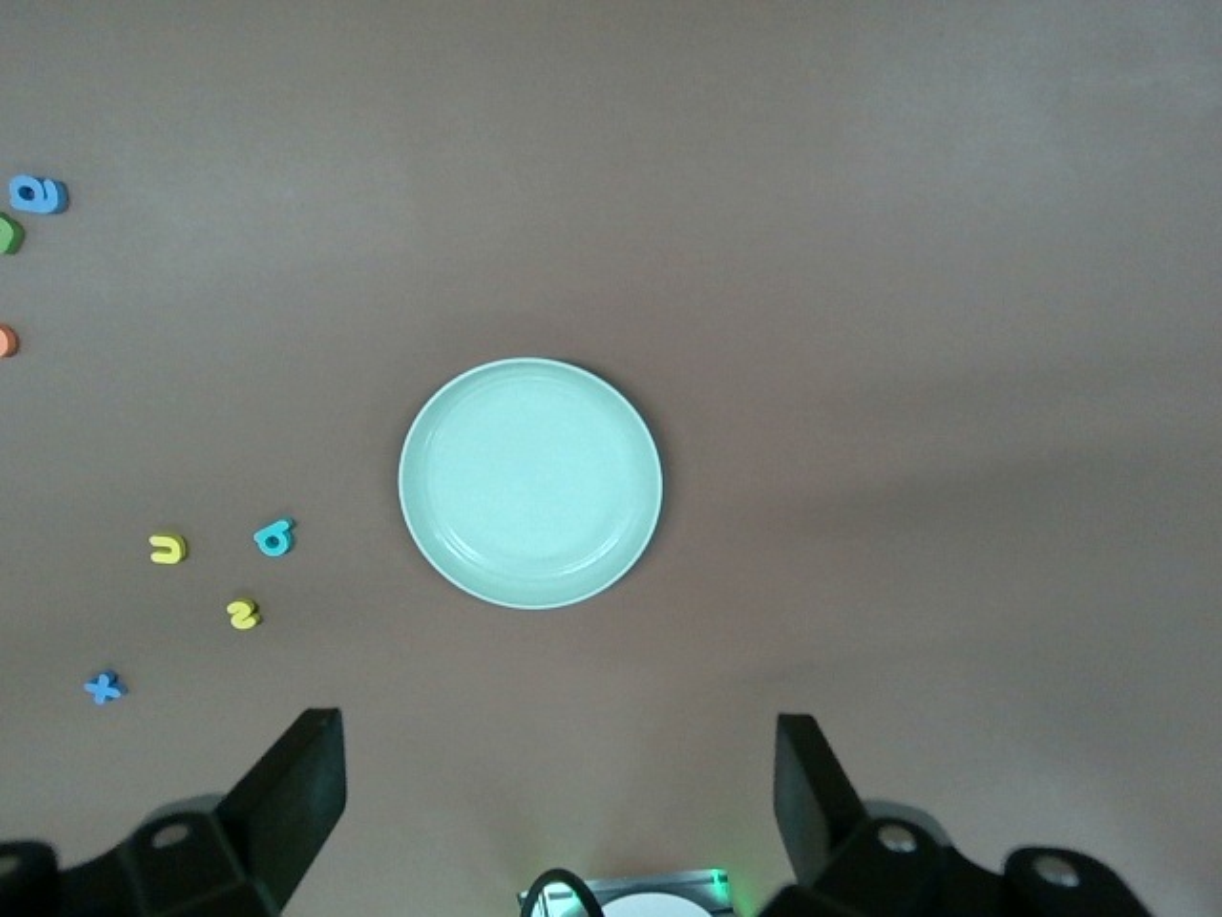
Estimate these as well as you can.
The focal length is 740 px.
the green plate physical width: 0.20 m
